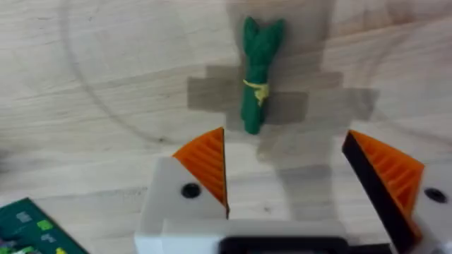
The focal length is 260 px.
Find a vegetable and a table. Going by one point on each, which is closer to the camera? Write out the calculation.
Vegetable: pixel (257, 74), depth ~ 22.3 cm
Table: pixel (106, 84), depth ~ 26.1 cm
Comparison: 22.3 < 26.1
Answer: vegetable
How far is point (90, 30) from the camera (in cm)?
23.6
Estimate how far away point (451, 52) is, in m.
0.224
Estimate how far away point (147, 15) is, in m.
0.227
